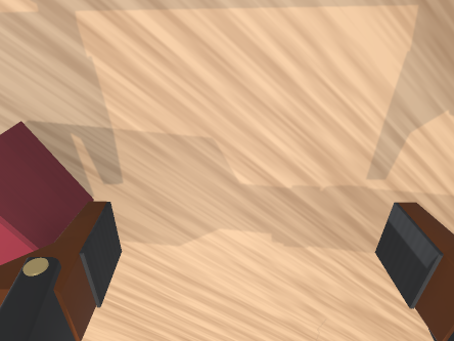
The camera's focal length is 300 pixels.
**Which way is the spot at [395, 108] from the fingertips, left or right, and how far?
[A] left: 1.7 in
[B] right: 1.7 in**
B

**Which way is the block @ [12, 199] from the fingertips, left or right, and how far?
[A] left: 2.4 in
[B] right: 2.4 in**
A

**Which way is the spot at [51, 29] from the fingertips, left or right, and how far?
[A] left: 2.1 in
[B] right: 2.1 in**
A

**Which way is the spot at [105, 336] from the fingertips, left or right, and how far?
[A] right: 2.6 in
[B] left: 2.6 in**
B

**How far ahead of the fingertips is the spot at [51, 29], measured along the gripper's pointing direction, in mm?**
16 mm

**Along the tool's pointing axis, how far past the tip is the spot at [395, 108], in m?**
0.018 m

